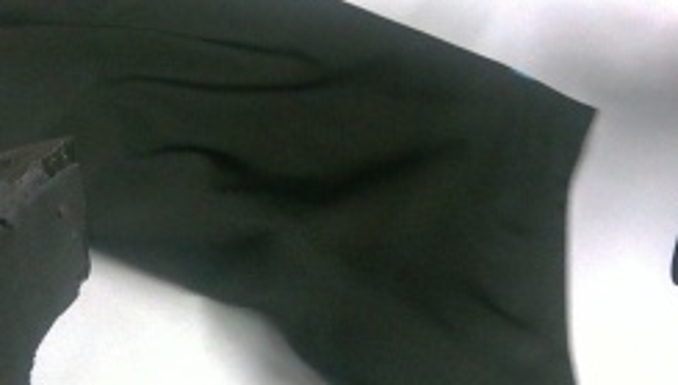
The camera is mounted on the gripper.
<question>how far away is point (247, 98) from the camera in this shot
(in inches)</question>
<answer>10.7 in</answer>
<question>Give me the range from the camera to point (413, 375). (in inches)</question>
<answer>8.1 in</answer>
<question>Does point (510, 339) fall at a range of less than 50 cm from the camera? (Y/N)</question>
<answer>Y</answer>
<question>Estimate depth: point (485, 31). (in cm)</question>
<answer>35.2 cm</answer>
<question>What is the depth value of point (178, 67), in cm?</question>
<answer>27.5 cm</answer>
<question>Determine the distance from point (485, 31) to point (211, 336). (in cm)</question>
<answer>24.0 cm</answer>
